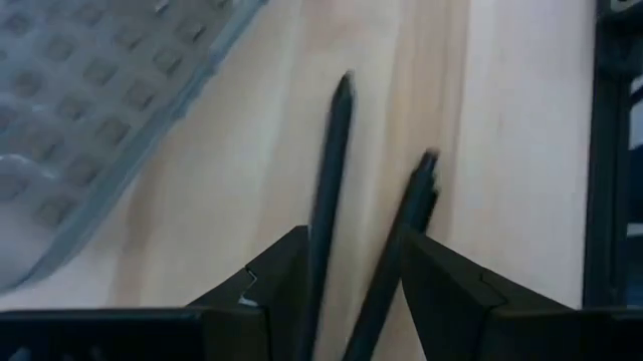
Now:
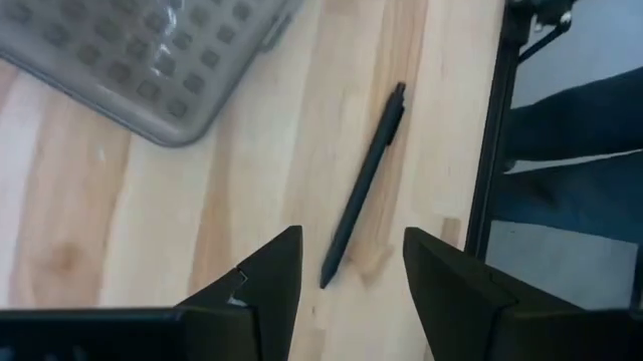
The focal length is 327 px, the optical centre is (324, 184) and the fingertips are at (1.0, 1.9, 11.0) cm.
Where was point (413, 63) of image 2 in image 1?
[450, 117]
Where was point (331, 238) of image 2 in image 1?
out of view
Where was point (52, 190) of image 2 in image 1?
out of view
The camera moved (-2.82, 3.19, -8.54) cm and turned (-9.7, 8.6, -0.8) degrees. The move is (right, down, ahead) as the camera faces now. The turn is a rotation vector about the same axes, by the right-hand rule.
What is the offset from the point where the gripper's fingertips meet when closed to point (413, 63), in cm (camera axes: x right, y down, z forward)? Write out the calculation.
In image 1: (450, 117)
Lens distortion: small
Corrected for the turn = (450, 117) rotated by (9.7, -8.6, 0.8) degrees = (402, 63)
Shift in x = 402 - 413 = -11 px
Pixels from centre = 402 - 324 = 78 px
Depth = (focal length × move right - pixels from centre × move ahead) / shift = (327 × (-2.82) - 78 × (-8.54)) / (-11) = (-922.14 - (-666.12)) / (-11) = -256.02 / (-11) = 23.3 cm
Right of the camera = (x - centre x) × depth / focal length = (413 - 324) × 23.3 / 327 = 6.3 cm
Down from the camera = (y - centre y) × depth / focal length = (63 - 184) × 23.3 / 327 = -8.6 cm
From the fingertips = (right, down, depth) - fingertips = (6.3, -8.6, 23.3) - (1.0, 1.9, 11.0) = (5.3, -10.5, 12.3) cm
Between the fingers? no
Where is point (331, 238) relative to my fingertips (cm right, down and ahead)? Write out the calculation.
In image 1: out of view, so can't triangulate
Depth ≈ 21.6 cm
Right of the camera = (x - centre x) × depth / focal length = (331 - 324) × 21.6 / 327 = 0.5 cm
Down from the camera = (y - centre y) × depth / focal length = (238 - 184) × 21.6 / 327 = 3.6 cm
From the fingertips = (right, down, depth) - fingertips = (0.5, 3.6, 21.6) - (1.0, 1.9, 11.0) = (-0.5, 1.7, 10.6) cm
Between the fingers? no
